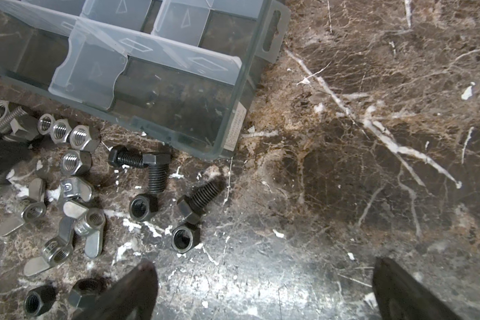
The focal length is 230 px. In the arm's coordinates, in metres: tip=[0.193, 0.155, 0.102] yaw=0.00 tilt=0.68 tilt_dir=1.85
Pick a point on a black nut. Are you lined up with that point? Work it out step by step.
Black nut: pixel (41, 296)
Going straight down, the gripper lands at: (290, 230)
Gap right in the image ~ -0.228 m
Gap up in the image ~ -0.059 m
Image right, in the arm's axes = (cos(yaw), sin(yaw)) = (cos(0.00), sin(0.00)) = (1.000, 0.000)
Image up, in the arm's axes = (-sin(yaw), cos(yaw)) = (0.000, 1.000)
Move = gap right * image right + gap up * image up = -0.228 * (1.000, 0.000) + (-0.059) * (0.000, 1.000) = (-0.228, -0.059) m
Goal = tip + move = (0.193, 0.155) + (-0.228, -0.059) = (-0.035, 0.096) m
Distance to move = sqrt((-0.228)**2 + (-0.059)**2) = 0.236 m
Lined up (within 0.02 m)? 0.236 >= 0.02, so no
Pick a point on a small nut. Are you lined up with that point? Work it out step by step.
Small nut: pixel (77, 160)
Going straight down, the gripper lands at: (290, 230)
Gap right in the image ~ -0.205 m
Gap up in the image ~ 0.058 m
Image right, in the arm's axes = (cos(yaw), sin(yaw)) = (cos(0.00), sin(0.00)) = (1.000, 0.000)
Image up, in the arm's axes = (-sin(yaw), cos(yaw)) = (0.000, 1.000)
Move = gap right * image right + gap up * image up = -0.205 * (1.000, 0.000) + 0.058 * (0.000, 1.000) = (-0.205, 0.058) m
Goal = tip + move = (0.193, 0.155) + (-0.205, 0.058) = (-0.012, 0.213) m
Distance to move = sqrt((-0.205)**2 + 0.058**2) = 0.213 m
Lined up (within 0.02 m)? 0.213 >= 0.02, so no
